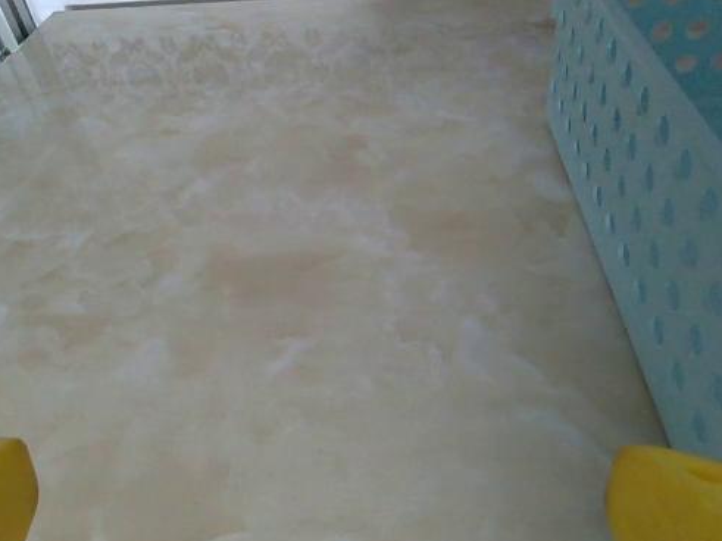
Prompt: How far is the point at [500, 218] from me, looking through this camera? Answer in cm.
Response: 23.8cm

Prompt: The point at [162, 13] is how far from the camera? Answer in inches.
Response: 15.9in

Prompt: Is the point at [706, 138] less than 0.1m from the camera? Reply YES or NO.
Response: NO

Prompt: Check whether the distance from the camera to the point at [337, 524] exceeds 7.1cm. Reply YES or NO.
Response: YES

